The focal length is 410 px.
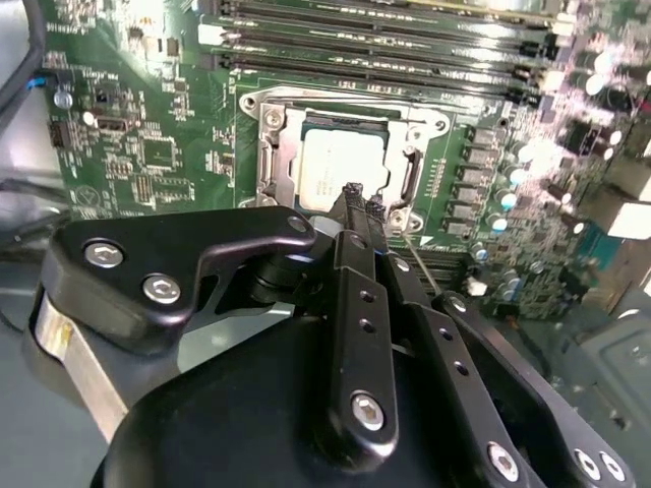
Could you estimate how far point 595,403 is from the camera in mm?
197

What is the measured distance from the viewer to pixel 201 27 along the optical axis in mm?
160

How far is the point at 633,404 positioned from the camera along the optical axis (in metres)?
0.18

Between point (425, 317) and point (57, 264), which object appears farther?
point (425, 317)

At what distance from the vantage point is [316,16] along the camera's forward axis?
172 mm

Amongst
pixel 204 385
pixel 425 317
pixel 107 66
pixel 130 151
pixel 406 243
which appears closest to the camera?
pixel 204 385

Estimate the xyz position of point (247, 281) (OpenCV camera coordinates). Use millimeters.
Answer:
(-20, 10, 108)

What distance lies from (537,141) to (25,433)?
26.9cm

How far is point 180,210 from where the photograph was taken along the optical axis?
220mm

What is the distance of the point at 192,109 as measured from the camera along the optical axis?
19.3 centimetres

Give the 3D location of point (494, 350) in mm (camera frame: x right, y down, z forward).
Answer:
(44, 28, 104)

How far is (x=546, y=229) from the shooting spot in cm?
23.2

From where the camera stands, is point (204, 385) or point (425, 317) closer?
point (204, 385)

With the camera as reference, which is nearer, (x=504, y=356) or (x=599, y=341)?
(x=504, y=356)

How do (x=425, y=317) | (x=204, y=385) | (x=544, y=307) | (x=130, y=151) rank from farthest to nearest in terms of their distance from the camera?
(x=544, y=307) > (x=130, y=151) > (x=425, y=317) > (x=204, y=385)

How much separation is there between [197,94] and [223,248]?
0.13 metres

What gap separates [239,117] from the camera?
19.6cm

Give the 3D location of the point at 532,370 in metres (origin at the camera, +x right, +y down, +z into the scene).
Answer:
(0.053, 0.033, 0.102)

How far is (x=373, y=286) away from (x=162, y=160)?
152 millimetres

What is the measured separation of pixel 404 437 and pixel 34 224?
247 millimetres

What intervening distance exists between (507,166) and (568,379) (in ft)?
0.40

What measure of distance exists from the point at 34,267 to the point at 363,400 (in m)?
0.27

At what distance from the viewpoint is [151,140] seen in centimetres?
20.0
